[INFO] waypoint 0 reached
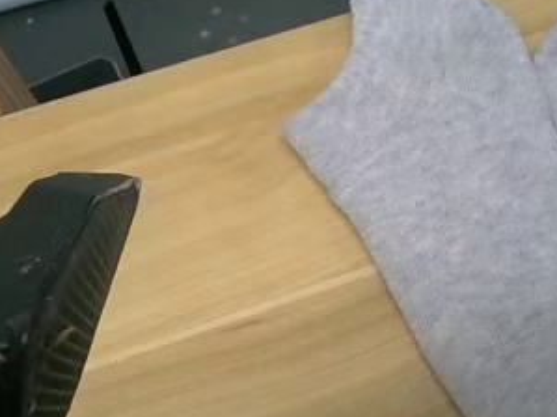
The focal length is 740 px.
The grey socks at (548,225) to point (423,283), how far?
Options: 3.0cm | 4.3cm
4.3cm
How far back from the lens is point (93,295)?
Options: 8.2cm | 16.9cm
8.2cm
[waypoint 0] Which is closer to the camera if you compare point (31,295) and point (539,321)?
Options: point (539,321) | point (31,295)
point (31,295)
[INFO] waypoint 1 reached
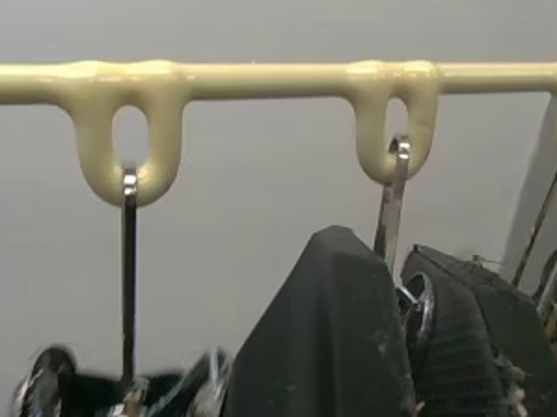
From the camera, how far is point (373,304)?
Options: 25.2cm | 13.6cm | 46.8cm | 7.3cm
7.3cm
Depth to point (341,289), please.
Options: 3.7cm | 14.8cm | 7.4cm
7.4cm
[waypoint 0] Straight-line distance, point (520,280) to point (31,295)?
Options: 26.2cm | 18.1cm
18.1cm
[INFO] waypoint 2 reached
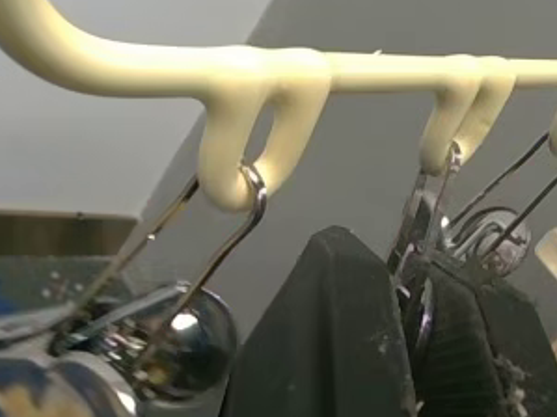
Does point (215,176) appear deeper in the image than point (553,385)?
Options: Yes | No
Yes
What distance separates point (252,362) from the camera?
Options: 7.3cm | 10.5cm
7.3cm
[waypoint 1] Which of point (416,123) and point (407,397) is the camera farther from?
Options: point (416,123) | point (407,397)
point (416,123)
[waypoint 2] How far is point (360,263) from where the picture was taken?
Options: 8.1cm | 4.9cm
8.1cm
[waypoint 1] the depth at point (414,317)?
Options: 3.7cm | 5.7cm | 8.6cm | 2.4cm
8.6cm
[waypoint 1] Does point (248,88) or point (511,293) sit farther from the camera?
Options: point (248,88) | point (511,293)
point (248,88)
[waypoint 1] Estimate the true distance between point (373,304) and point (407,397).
1.1cm
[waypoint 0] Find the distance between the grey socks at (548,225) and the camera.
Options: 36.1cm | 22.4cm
22.4cm
